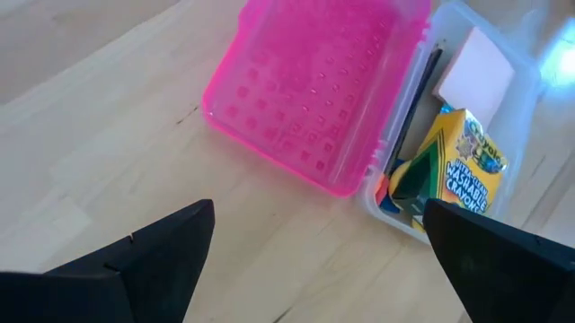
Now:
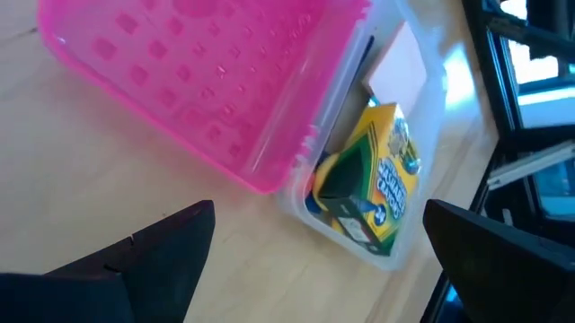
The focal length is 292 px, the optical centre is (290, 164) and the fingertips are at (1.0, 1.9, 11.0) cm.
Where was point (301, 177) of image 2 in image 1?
[373, 183]
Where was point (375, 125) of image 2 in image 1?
[444, 131]
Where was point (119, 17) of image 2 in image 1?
[238, 89]
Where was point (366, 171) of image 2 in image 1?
[433, 174]
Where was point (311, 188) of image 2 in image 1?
[386, 192]
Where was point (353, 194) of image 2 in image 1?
[420, 194]
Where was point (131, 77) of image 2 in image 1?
[247, 125]
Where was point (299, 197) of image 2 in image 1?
[372, 200]
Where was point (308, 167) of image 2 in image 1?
[379, 174]
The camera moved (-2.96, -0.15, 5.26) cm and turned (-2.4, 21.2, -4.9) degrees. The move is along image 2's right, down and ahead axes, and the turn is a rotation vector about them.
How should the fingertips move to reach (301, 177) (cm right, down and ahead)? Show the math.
Same point in image 1: (373, 183)
Lens distortion: small
With the camera's turn undone = (373, 183) rotated by (2.4, -21.2, 4.9) degrees = (261, 172)
Shift in x = 261 - 301 = -40 px
Pixels from centre = 261 - 290 = -29 px
Depth = (focal length × move right - pixels from centre × move ahead) / shift = (292 × (-2.96) - (-29) × 5.26) / (-40) = (-864.32 - (-152.54)) / (-40) = -711.78 / (-40) = 17.8 cm
Right of the camera = (x - centre x) × depth / focal length = (301 - 290) × 17.8 / 292 = 0.7 cm
Down from the camera = (y - centre y) × depth / focal length = (177 - 164) × 17.8 / 292 = 0.8 cm
Offset = (right, down, depth) - fingertips = (0.7, 0.8, 17.8) - (1.0, 1.9, 11.0) = (-0.3, -1.1, 6.8) cm
Between the fingers? no
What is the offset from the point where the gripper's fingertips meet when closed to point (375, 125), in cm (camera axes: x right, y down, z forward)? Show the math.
Same point in image 1: (444, 131)
Lens distortion: small
With the camera's turn undone = (444, 131) rotated by (2.4, -21.2, 4.9) degrees = (327, 130)
Shift in x = 327 - 375 = -48 px
Pixels from centre = 327 - 290 = 37 px
Depth = (focal length × move right - pixels from centre × move ahead) / shift = (292 × (-2.96) - 37 × 5.26) / (-48) = (-864.32 - 194.62) / (-48) = -1058.94 / (-48) = 22.1 cm
Right of the camera = (x - centre x) × depth / focal length = (375 - 290) × 22.1 / 292 = 6.4 cm
Down from the camera = (y - centre y) × depth / focal length = (125 - 164) × 22.1 / 292 = -3.0 cm
Offset = (right, down, depth) - fingertips = (6.4, -3.0, 22.1) - (1.0, 1.9, 11.0) = (5.4, -4.9, 11.1) cm
Between the fingers? no
